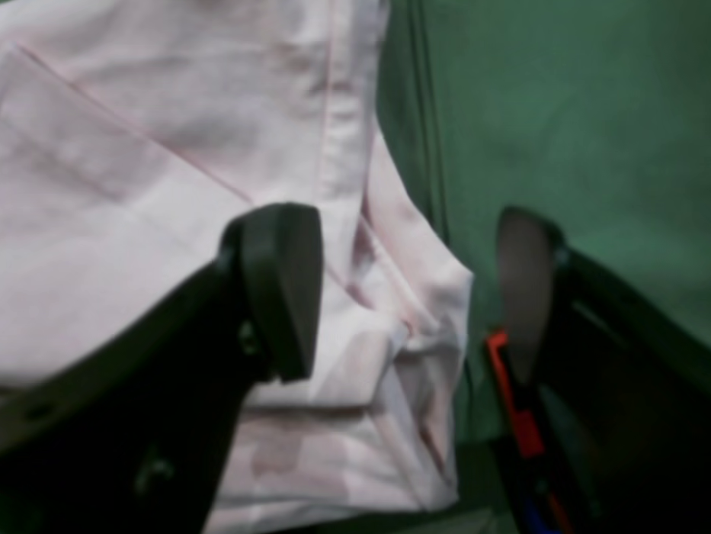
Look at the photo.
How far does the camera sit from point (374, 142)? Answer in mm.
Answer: 173 mm
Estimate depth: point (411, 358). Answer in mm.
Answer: 167 mm
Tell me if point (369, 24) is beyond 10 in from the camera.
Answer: no
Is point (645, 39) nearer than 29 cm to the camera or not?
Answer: yes
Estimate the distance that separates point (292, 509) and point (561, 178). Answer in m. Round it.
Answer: 0.18 m
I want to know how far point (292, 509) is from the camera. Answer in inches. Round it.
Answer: 6 in
